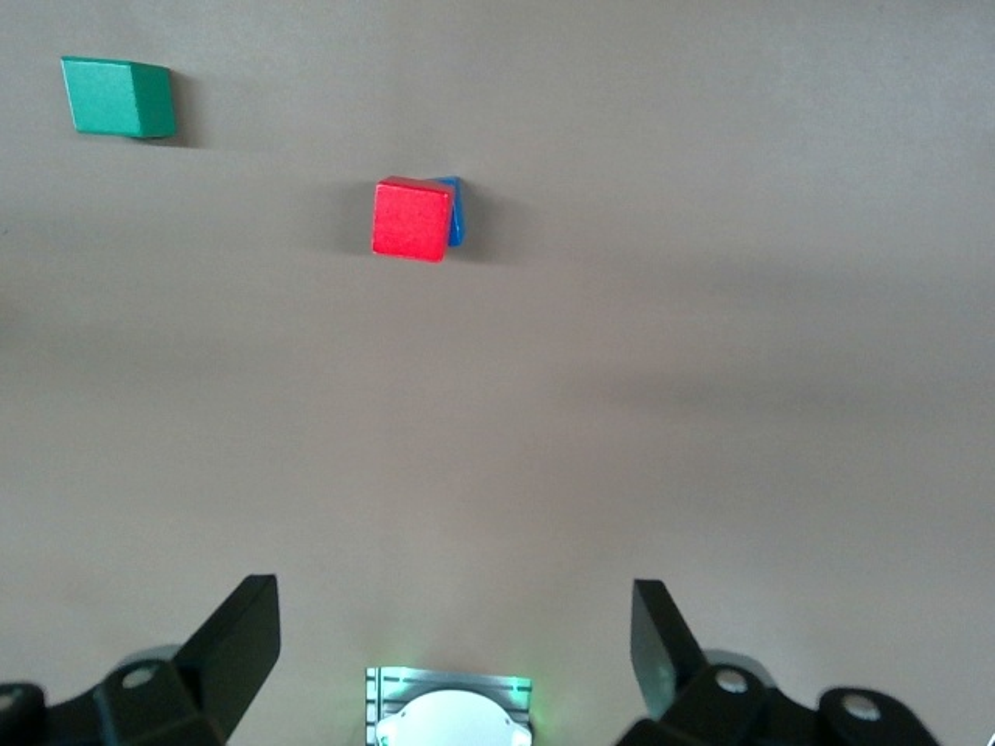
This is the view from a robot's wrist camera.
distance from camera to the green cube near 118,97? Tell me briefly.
42.6 cm or so.

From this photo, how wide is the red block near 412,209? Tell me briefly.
Looks like 5.2 cm.

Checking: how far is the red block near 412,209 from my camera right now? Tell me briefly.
It's roughly 41.1 cm from the lens.

